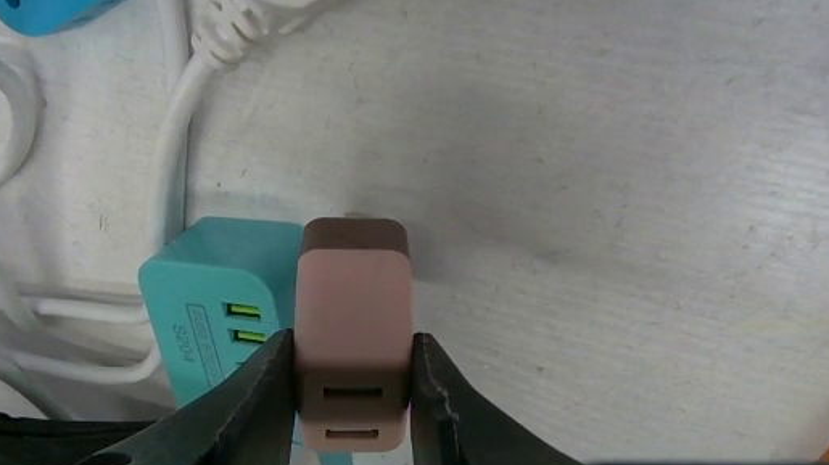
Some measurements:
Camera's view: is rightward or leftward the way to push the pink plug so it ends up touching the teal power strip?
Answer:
Leftward.
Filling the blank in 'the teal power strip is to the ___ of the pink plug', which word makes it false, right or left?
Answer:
Right.
